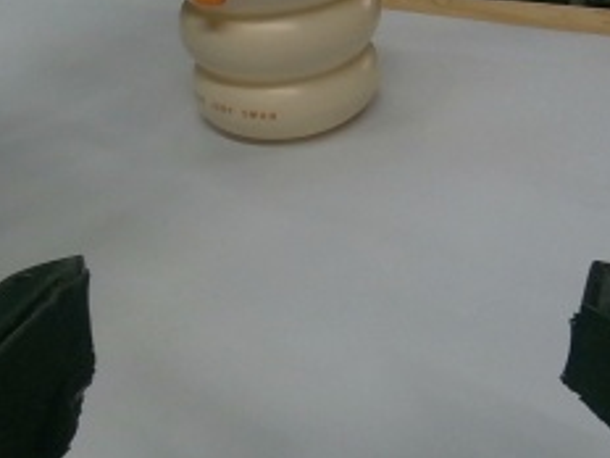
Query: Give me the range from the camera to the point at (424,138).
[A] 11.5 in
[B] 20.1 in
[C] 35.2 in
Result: A
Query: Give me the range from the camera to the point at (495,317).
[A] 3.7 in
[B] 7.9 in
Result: B
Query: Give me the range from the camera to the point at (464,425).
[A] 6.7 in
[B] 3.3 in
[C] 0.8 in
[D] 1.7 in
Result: A
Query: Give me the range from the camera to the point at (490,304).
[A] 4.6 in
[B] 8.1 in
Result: B
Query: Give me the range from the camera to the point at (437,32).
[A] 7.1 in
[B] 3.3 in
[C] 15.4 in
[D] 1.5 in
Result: C
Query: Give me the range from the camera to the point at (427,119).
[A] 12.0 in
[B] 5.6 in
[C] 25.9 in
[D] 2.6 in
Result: A
